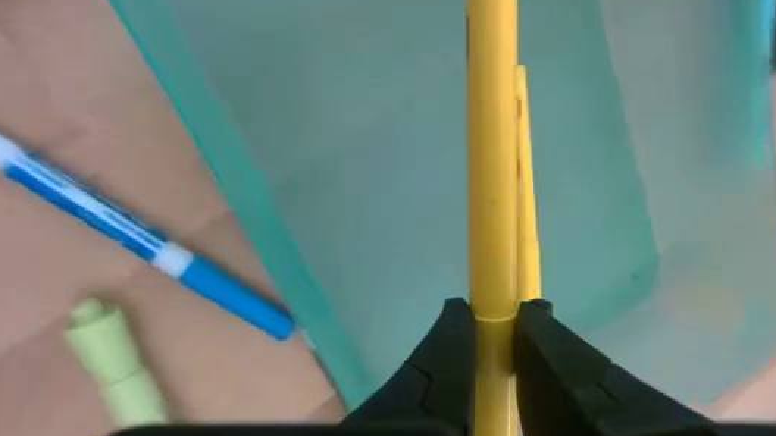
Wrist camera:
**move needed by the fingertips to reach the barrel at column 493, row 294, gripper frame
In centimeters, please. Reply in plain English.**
To get to the barrel at column 493, row 294: 0.1 centimeters to the right, 1.3 centimeters up and 1.0 centimeters back.

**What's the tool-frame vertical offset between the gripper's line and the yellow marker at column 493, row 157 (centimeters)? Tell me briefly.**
Around 3.9 centimeters up, I think.

